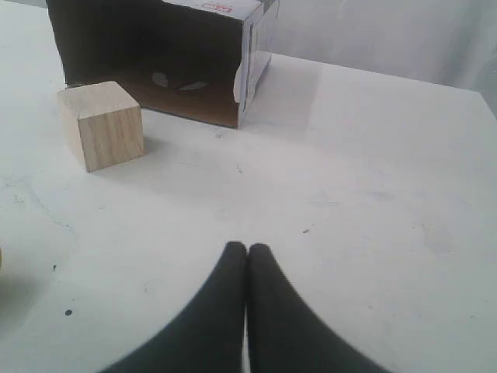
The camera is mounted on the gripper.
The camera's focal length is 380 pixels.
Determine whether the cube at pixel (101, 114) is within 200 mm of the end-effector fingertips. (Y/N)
N
